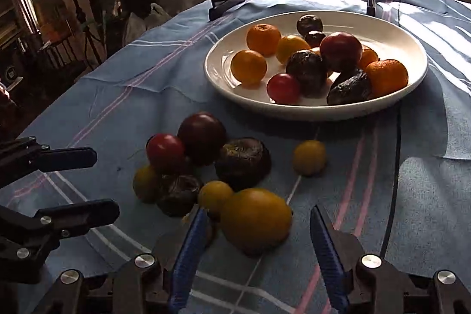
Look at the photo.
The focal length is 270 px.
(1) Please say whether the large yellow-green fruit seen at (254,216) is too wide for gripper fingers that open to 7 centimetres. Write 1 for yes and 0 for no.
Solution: 0
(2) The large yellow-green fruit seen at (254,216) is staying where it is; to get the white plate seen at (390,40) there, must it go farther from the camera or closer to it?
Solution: closer
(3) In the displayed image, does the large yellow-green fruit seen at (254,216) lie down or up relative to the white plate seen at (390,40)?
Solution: down
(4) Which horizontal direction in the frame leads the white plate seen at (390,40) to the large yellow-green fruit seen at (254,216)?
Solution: left
